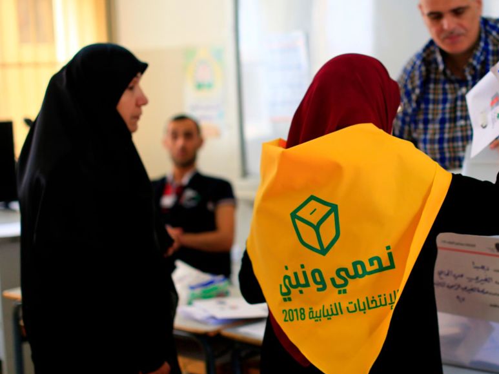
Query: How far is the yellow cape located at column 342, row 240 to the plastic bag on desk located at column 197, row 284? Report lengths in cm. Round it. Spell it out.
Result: One hundred eighty-seven centimetres
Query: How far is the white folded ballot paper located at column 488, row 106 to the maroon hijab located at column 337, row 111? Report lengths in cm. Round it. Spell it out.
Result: Fifty-five centimetres
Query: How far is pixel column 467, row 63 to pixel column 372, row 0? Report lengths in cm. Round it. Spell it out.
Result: Two hundred eighteen centimetres
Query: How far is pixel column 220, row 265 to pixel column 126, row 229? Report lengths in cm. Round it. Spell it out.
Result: Two hundred fifty-one centimetres
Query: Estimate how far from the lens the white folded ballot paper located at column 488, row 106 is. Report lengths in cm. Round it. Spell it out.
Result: Three hundred eight centimetres
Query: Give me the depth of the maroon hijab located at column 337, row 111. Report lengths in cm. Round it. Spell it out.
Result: Two hundred seventy-one centimetres
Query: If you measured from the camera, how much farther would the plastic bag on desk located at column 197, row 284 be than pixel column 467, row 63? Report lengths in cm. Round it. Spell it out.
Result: Sixty-one centimetres
